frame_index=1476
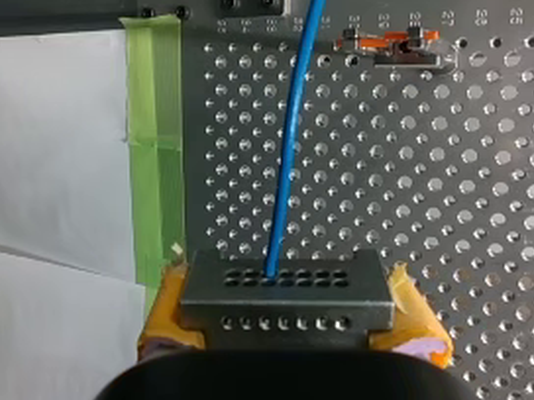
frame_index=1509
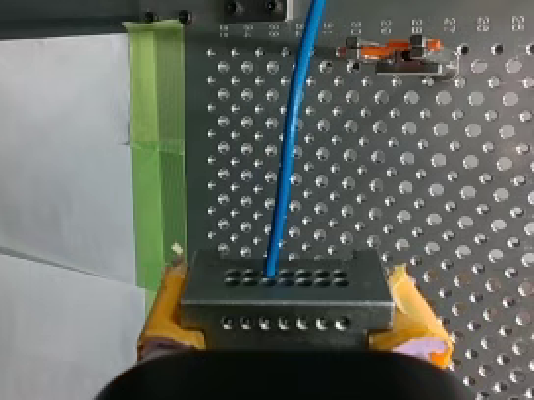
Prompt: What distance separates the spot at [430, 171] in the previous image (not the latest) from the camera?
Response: About 15.4 in.

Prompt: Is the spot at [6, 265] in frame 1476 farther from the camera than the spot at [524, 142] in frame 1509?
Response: Yes.

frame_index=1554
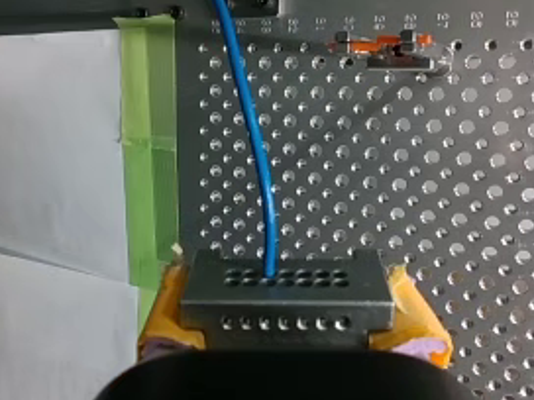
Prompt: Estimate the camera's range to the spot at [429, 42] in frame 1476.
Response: About 8.8 in.

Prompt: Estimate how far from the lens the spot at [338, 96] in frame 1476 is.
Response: About 16.0 in.

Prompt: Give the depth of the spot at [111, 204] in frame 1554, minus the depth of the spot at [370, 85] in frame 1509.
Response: 3.8 in.

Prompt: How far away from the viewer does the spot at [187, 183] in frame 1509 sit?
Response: About 18.5 in.

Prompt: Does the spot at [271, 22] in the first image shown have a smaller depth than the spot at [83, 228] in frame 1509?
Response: Yes.

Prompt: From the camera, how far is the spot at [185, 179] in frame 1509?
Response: About 18.5 in.

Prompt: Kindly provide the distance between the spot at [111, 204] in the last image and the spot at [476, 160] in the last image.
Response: About 11.5 in.

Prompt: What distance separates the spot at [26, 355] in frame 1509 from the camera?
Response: About 23.3 in.

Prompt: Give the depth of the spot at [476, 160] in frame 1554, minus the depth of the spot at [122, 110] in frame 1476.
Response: -4.2 in.

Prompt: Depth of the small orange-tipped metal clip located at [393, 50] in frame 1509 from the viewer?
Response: About 9.3 in.

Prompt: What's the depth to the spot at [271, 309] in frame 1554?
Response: About 4.4 in.

